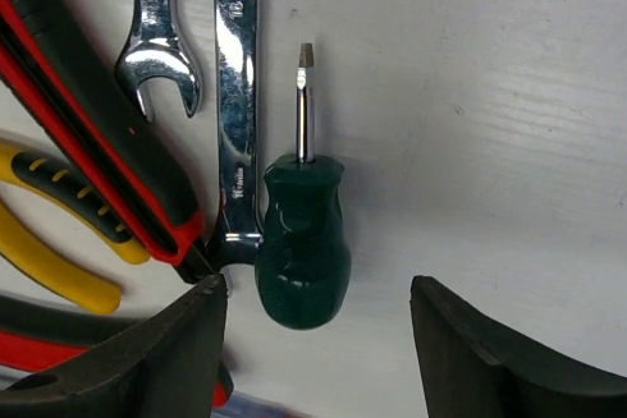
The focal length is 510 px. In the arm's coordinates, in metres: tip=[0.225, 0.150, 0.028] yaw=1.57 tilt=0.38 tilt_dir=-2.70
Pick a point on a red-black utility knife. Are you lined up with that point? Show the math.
Red-black utility knife: pixel (18, 335)
Going straight down, the gripper lands at: (328, 248)
Error right in the picture ≈ -0.144 m
Error up in the picture ≈ -0.065 m
Picture right, in the arm's axes = (cos(yaw), sin(yaw)) = (cos(1.57), sin(1.57)) = (0.001, 1.000)
Picture up, in the arm's axes = (-sin(yaw), cos(yaw)) = (-1.000, 0.001)
Move = error right × picture right + error up × picture up = -0.144 × (0.001, 1.000) + (-0.065) × (-1.000, 0.001) = (0.065, -0.144) m
New position = tip + move = (0.225, 0.150) + (0.065, -0.144) = (0.290, 0.006) m
Length of the move = √(0.065² + (-0.144)²) = 0.158 m
Lined up (within 0.02 m)? 0.158 ≥ 0.02, so no
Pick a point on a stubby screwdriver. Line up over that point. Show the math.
Stubby screwdriver: pixel (303, 260)
Going straight down, the gripper lands at: (328, 248)
Error right in the picture ≈ -0.008 m
Error up in the picture ≈ -0.003 m
Picture right, in the arm's axes = (cos(yaw), sin(yaw)) = (cos(1.57), sin(1.57)) = (0.001, 1.000)
Picture up, in the arm's axes = (-sin(yaw), cos(yaw)) = (-1.000, 0.001)
Move = error right × picture right + error up × picture up = -0.008 × (0.001, 1.000) + (-0.003) × (-1.000, 0.001) = (0.003, -0.008) m
New position = tip + move = (0.225, 0.150) + (0.003, -0.008) = (0.228, 0.142) m
Length of the move = √(0.003² + (-0.008)²) = 0.009 m
Lined up before moving (within 0.02 m)? 0.009 < 0.02, so yes
